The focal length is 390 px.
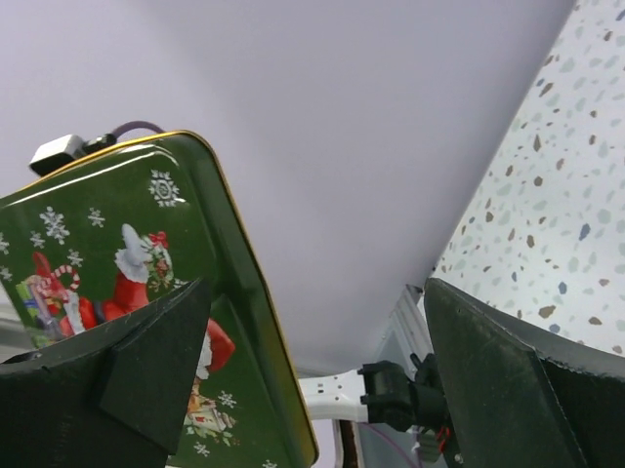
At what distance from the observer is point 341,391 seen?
0.570 m

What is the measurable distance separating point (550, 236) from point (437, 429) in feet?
1.118

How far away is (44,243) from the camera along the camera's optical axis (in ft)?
0.628

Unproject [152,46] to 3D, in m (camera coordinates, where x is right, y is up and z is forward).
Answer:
(-0.268, 0.310, 0.608)

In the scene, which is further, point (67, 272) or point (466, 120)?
point (466, 120)

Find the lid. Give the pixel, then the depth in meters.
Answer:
[127, 244], 0.166 meters

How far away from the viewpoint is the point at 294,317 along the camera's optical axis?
88.0cm

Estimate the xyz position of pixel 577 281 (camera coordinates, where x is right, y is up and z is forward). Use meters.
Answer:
(0.309, -0.050, 0.456)

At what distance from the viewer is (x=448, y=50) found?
64.4 centimetres

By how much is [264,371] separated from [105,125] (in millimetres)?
658

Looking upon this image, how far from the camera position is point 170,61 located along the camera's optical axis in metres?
0.620

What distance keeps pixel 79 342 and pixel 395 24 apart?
2.222 ft

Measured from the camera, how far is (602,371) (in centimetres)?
5.9

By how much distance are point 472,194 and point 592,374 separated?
766 mm

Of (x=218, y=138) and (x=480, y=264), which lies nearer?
(x=480, y=264)

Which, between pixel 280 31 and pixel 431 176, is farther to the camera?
pixel 431 176

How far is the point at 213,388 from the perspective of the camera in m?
0.174

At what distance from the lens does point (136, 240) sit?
0.163 meters
